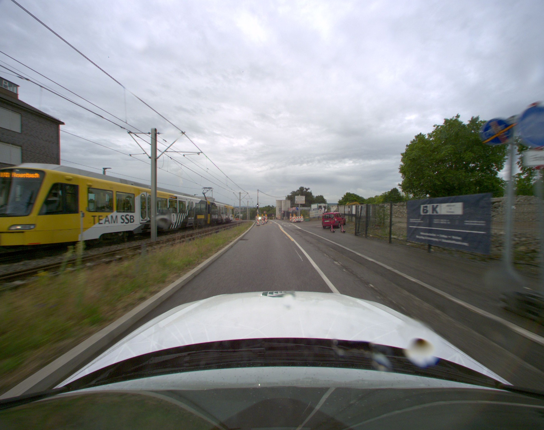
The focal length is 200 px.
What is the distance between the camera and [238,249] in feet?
30.6

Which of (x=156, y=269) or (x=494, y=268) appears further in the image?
(x=494, y=268)

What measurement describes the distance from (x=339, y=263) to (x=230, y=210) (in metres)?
36.0

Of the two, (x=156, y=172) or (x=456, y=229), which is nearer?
(x=456, y=229)

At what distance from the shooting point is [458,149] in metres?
3.33

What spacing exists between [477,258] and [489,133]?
17.9 ft

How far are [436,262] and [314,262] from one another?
12.1 ft

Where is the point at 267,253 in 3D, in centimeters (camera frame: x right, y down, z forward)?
(-36, 158, 821)

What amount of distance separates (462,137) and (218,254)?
23.4 feet

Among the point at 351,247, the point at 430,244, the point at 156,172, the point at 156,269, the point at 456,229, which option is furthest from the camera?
the point at 156,172

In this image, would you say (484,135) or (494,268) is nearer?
(484,135)

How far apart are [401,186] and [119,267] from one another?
217 ft

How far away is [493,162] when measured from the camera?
47.4 metres

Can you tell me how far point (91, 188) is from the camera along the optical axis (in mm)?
9849

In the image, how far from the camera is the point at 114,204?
36.7 feet

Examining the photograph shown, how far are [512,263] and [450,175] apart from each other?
55.9 meters

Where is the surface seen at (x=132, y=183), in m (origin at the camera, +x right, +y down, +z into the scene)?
(-9.25, -1.93, 13.09)

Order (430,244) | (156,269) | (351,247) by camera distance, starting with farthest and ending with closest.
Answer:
(351,247) → (430,244) → (156,269)

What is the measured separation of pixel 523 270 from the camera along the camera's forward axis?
529 cm

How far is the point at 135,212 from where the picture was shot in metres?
12.9

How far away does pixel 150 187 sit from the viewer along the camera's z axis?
1494 centimetres

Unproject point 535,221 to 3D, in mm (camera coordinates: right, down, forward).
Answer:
(21711, 616, 17043)

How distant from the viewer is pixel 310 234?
52.9 ft
